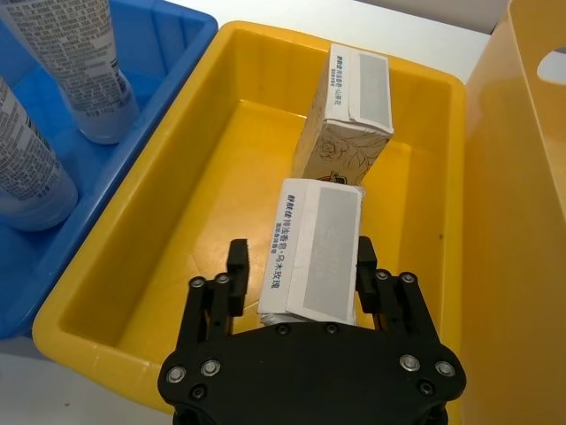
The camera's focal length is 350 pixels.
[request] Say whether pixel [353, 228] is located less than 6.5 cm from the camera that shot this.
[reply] nope
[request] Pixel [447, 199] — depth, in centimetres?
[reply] 19.6 cm
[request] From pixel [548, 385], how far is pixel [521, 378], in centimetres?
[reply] 1.5 cm
